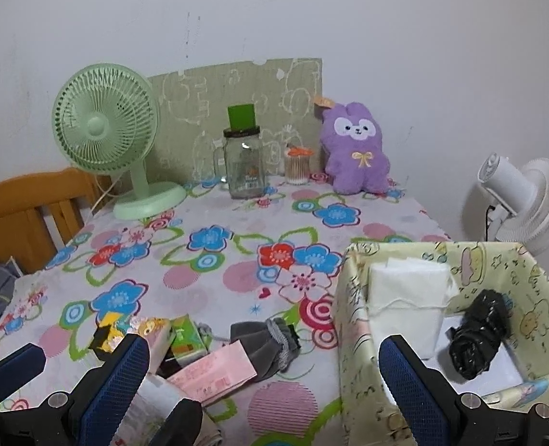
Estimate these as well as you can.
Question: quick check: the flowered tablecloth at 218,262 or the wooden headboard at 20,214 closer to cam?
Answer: the flowered tablecloth

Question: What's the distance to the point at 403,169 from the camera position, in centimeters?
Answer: around 73 centimeters

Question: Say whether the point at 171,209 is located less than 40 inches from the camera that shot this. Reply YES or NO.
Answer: YES

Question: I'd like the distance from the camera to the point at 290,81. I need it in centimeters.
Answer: around 63 centimeters

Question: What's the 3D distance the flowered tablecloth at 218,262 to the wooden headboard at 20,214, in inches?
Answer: around 32 inches

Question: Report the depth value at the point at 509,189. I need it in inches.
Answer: around 22 inches

